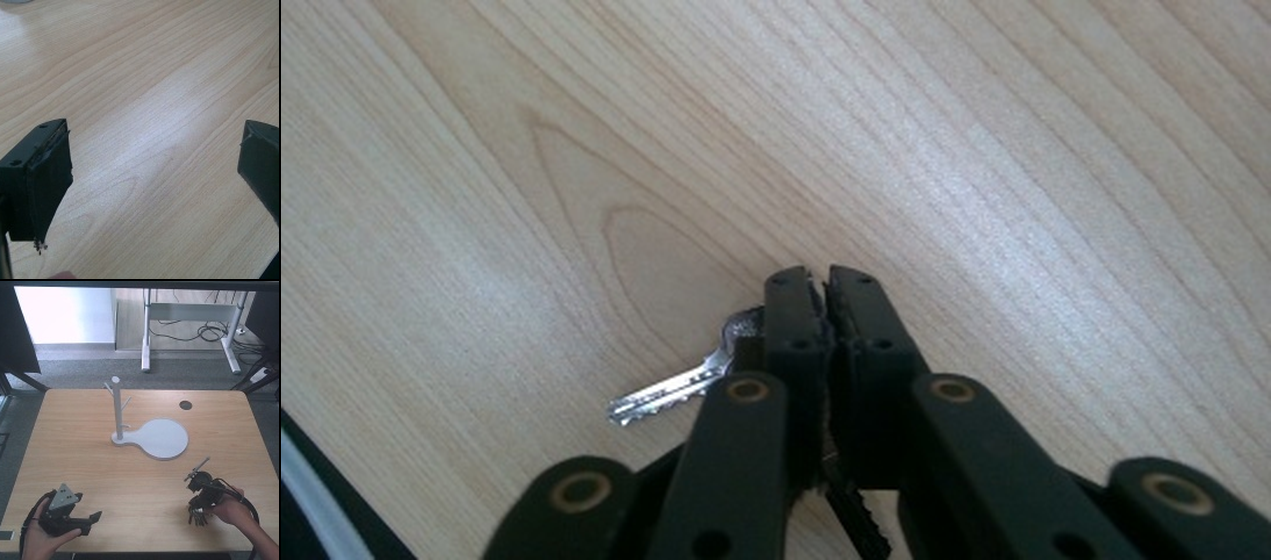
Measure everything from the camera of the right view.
- What's the distance to the surface at (964,295) from the camera position, in meters? Round it.
= 0.12
- Judging from the image, how far is the surface at (412,159) from the keys near (672,391), in meters? Round it.
= 0.09
- What's the depth of the keys near (672,391) in this frame, in meters? Round it.
= 0.12
- Depth of the surface at (1092,467) from the viewer, in meters? Round it.
= 0.12
- Compute the depth of the surface at (1248,228) in camera coordinates. (in meters) Round it.
= 0.11
- Range to the surface at (805,139), in meters? Round it.
= 0.12
